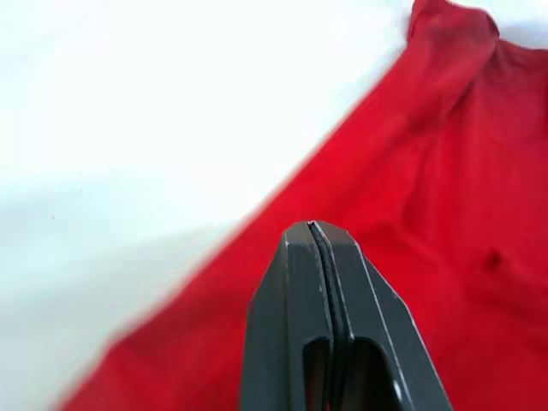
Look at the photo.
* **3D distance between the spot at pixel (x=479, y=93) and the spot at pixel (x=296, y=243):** 22 cm.
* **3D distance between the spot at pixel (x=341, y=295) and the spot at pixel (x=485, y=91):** 24 cm.
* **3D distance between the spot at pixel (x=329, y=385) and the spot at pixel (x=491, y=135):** 21 cm.
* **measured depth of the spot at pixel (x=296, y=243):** 7 cm.
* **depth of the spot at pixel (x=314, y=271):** 7 cm.
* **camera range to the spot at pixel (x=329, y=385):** 6 cm.
